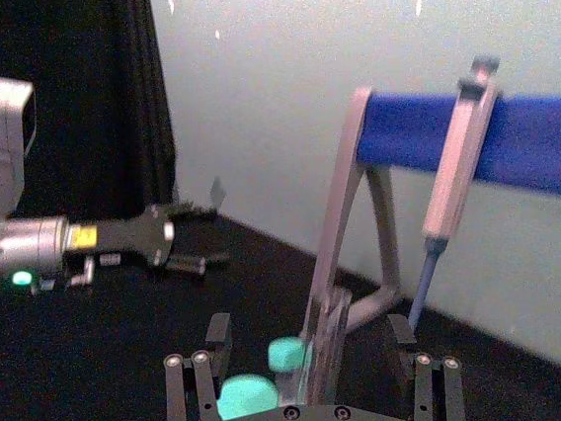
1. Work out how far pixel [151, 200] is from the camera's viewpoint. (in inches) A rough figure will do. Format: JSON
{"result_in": 39}
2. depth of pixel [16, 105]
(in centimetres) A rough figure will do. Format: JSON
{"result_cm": 27}
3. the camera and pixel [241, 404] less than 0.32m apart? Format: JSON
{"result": true}
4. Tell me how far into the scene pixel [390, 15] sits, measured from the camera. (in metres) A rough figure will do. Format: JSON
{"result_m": 0.46}
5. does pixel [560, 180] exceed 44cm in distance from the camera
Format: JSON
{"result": false}
